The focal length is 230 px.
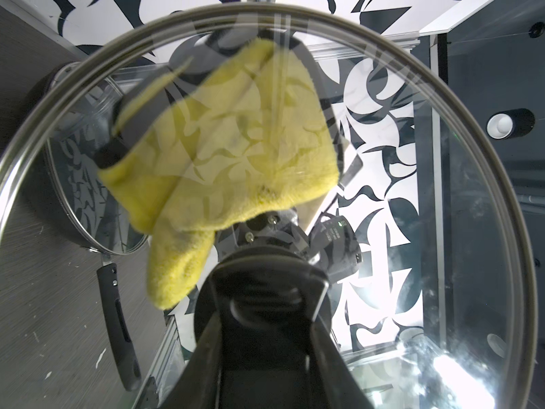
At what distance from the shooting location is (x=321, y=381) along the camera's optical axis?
2.79 inches

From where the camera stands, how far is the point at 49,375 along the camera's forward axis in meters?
0.32

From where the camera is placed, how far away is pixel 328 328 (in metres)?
0.09

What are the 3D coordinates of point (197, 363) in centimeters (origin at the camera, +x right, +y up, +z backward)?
(-2.3, -4.4, -6.8)

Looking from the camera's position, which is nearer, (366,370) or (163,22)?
(163,22)

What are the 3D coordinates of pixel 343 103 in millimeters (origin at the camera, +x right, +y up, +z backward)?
(231, 311, -753)

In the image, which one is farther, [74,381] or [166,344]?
[166,344]

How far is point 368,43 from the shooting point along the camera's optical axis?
0.12 metres

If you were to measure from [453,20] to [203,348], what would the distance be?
104.8 cm

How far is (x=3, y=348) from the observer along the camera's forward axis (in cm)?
26.3

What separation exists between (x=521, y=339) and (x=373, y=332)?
895 millimetres

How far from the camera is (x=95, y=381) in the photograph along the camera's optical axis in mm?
402

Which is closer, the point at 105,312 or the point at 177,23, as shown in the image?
the point at 177,23

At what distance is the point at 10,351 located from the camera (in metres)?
0.27

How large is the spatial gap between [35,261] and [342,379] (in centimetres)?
44.2

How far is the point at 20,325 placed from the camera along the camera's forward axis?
0.939 feet

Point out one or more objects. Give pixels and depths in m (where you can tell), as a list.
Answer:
- cloth [229, 148]
- upright pot lid [424, 212]: 0.857 m

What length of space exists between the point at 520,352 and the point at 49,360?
0.51 metres
